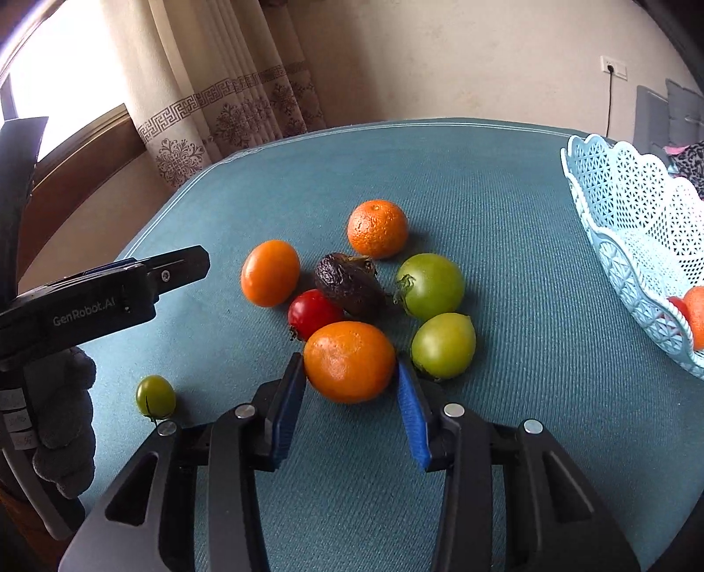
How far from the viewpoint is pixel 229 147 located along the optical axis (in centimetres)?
63.4

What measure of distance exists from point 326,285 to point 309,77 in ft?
4.416

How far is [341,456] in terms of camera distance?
107mm

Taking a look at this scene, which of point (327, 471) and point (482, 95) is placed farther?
point (482, 95)

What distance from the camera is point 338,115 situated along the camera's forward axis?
46.65 inches

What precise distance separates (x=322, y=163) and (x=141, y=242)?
0.297 meters

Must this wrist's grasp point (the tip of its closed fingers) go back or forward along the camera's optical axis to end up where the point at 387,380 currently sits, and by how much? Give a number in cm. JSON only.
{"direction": "back", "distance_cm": 2.1}

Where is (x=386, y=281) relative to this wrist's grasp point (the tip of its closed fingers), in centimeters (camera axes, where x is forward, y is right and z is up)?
(3.4, 2.2, 4.2)

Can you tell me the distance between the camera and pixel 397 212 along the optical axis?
15.9cm

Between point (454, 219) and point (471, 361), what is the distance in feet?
0.386

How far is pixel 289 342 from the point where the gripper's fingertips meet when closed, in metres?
0.044

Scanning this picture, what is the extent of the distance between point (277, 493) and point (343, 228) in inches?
7.27

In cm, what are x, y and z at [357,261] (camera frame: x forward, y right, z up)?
(13.3, 0.4, 1.4)

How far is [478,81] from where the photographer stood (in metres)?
0.841

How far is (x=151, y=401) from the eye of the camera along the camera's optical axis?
122 mm

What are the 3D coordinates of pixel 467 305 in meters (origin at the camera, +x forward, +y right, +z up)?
(0.139, 0.065, -0.008)

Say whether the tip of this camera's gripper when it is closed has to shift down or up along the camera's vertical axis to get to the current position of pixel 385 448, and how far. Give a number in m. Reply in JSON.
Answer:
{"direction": "down", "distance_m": 0.033}

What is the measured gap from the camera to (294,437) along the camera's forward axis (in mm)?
117

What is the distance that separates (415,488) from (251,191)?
1.090ft

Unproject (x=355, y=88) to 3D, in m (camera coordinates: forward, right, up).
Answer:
(1.045, 0.030, 0.982)

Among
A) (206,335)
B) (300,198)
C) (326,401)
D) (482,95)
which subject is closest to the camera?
(326,401)

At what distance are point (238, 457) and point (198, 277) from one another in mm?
108

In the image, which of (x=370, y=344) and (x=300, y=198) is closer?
(x=370, y=344)

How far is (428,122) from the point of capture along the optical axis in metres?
0.346

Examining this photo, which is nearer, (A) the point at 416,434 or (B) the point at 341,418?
(A) the point at 416,434

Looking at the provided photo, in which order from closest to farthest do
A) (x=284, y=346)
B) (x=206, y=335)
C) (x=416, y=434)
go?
(x=416, y=434), (x=284, y=346), (x=206, y=335)

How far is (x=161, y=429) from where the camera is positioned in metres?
0.060
